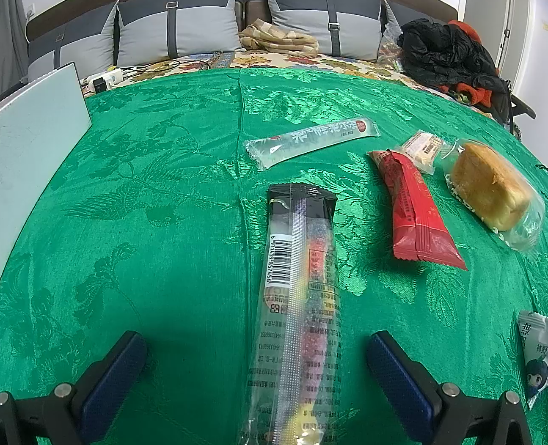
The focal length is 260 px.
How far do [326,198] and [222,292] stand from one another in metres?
0.08

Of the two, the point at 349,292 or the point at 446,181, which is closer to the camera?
the point at 349,292

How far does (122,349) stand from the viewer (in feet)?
0.26

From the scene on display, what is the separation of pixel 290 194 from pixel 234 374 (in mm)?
105

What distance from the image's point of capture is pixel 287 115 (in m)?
0.27

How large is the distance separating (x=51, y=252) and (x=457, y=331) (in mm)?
263

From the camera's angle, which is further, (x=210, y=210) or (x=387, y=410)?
(x=210, y=210)

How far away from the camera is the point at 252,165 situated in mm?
197

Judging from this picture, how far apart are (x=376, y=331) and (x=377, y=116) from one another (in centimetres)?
28.0

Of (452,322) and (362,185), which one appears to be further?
(362,185)

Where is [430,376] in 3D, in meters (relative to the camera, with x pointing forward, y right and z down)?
(0.066, 0.055, 0.049)

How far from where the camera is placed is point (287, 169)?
0.20 metres

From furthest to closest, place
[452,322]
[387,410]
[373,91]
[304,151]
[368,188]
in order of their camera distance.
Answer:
[373,91]
[304,151]
[368,188]
[452,322]
[387,410]

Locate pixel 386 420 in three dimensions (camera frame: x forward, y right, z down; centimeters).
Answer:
(8.2, 5.2, 8.3)

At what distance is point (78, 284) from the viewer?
118 mm

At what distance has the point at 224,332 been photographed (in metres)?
0.11

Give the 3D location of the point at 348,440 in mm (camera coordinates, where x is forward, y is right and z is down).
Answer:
(76, 33, 87)

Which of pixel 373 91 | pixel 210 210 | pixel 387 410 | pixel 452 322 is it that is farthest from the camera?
pixel 373 91

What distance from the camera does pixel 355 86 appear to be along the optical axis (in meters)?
0.39

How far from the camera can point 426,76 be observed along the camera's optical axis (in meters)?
0.88

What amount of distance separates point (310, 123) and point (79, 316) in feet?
0.85

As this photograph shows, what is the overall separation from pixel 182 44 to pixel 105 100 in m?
0.76

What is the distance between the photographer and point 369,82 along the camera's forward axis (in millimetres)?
423
